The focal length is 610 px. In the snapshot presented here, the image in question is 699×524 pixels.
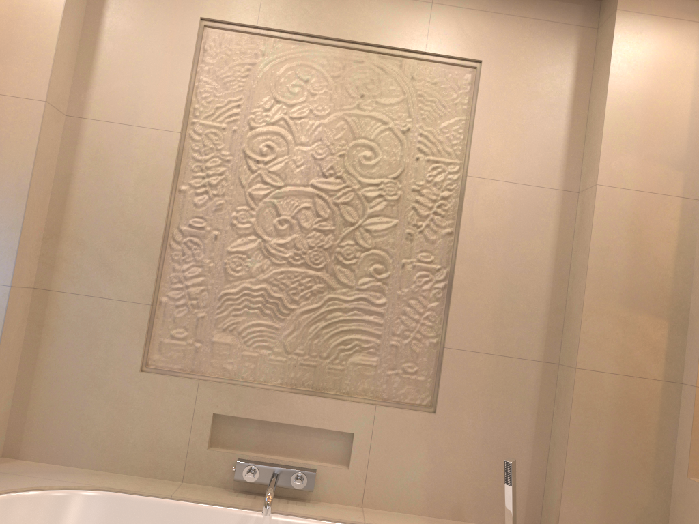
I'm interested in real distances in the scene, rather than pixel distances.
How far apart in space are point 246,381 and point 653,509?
145cm

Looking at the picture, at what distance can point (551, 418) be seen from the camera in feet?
7.18

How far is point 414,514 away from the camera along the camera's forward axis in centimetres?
215

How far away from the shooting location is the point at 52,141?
7.06 feet

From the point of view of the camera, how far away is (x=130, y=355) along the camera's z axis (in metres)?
2.16

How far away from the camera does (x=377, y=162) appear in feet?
7.44

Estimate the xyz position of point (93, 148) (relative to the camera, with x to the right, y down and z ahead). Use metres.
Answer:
(-0.94, -0.42, 2.21)

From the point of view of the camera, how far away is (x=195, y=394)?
84.9 inches

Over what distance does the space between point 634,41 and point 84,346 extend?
224 cm

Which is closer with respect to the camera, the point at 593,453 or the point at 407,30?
the point at 593,453

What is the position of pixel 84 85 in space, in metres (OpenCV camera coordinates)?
(-0.97, -0.65, 2.23)

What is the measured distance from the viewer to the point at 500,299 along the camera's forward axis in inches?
87.3

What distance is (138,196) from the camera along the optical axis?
221cm

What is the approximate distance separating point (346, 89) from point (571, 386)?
134cm

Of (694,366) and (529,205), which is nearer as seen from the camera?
(694,366)

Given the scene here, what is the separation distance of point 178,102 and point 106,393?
1.08 m

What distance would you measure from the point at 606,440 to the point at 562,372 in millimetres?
265

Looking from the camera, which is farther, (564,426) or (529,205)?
(529,205)

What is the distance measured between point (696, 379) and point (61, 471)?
7.06ft

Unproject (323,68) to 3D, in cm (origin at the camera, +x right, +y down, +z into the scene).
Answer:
(-10, -73, 229)

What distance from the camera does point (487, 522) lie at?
7.07ft
